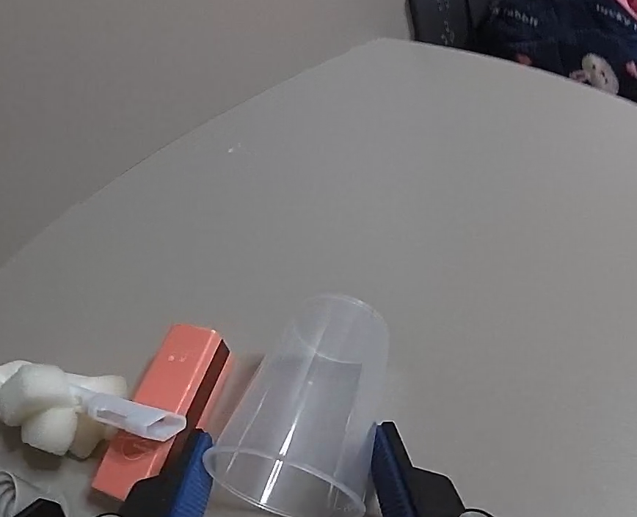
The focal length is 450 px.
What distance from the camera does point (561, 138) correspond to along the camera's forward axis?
0.22 m

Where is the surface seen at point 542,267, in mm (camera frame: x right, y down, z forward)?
(87, 1, 161)

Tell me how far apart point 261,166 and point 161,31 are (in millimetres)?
133

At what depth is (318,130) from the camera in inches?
10.99

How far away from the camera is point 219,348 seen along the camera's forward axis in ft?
0.49

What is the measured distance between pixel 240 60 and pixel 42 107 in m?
0.15

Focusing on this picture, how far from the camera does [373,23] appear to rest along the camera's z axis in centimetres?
38.6

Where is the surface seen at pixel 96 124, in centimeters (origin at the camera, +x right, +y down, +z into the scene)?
(-15.2, -9.9, 28.0)

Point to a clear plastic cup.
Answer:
(313, 413)

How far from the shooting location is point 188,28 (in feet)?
0.95

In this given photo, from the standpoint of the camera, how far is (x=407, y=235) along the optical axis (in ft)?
0.62

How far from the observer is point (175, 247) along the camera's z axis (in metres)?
0.22

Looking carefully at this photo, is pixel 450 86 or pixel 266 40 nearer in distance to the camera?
pixel 450 86

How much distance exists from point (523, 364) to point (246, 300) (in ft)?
0.36

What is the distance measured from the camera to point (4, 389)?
4.79 inches

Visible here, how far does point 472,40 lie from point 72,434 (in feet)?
1.70

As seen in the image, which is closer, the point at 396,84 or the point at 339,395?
the point at 339,395

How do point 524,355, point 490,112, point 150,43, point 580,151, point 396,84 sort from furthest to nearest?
1. point 396,84
2. point 150,43
3. point 490,112
4. point 580,151
5. point 524,355
